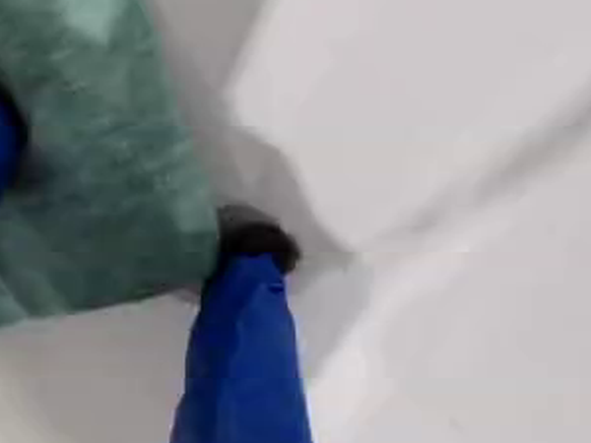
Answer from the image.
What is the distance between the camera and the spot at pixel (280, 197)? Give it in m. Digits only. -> 0.171
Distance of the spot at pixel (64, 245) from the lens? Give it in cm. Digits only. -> 16.0
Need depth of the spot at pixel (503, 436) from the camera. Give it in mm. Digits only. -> 183
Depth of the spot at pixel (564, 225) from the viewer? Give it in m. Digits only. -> 0.166
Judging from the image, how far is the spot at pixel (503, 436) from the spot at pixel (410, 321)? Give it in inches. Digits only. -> 1.2
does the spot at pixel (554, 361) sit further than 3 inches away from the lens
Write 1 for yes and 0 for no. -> 1
